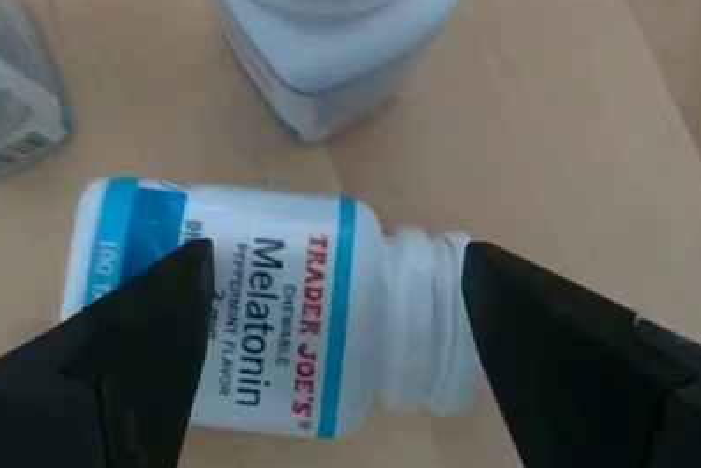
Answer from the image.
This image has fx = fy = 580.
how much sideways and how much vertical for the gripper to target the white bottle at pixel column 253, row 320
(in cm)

left by 1.7 cm; down by 0.7 cm

